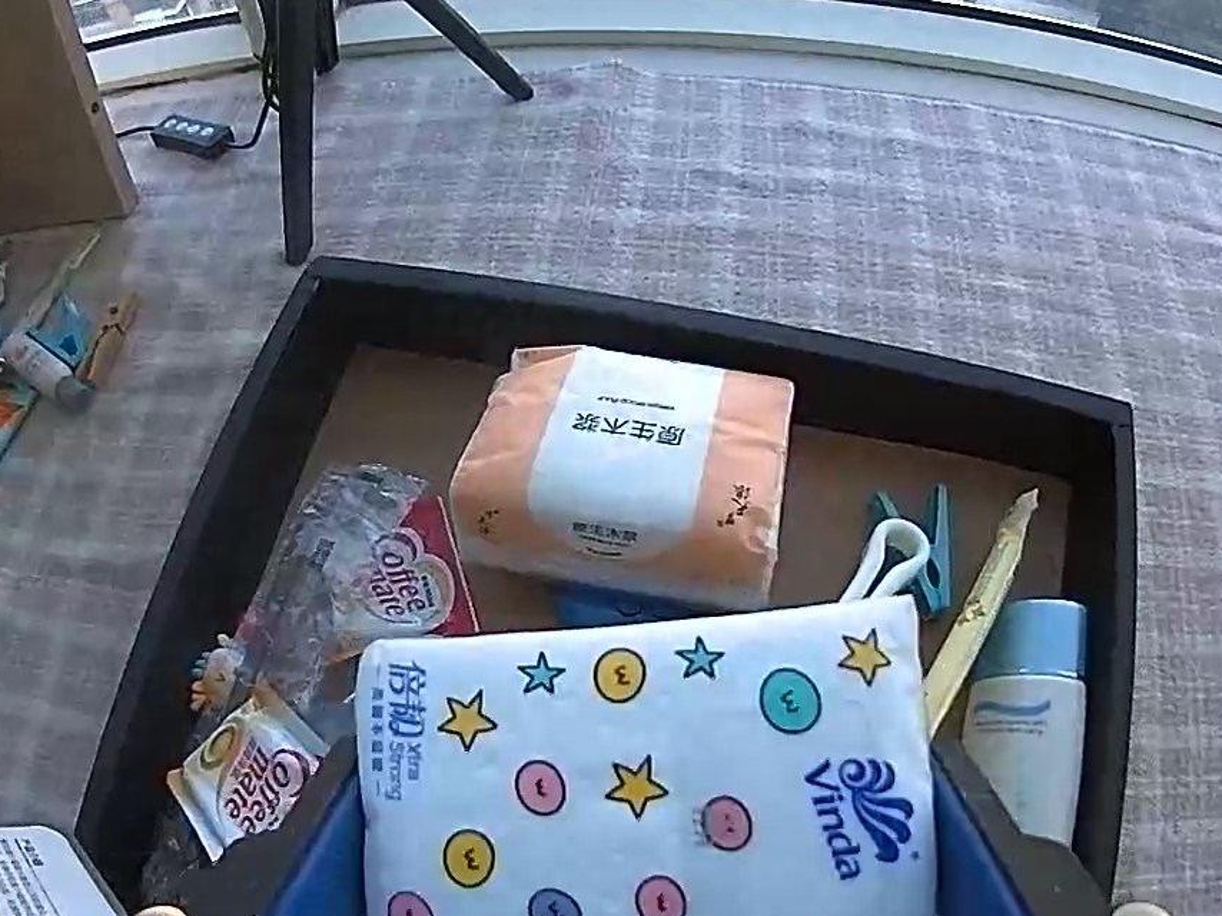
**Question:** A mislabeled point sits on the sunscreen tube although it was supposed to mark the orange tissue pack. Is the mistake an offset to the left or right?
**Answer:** right

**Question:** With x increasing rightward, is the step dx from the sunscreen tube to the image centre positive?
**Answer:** no

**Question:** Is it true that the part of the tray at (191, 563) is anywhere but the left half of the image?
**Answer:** no

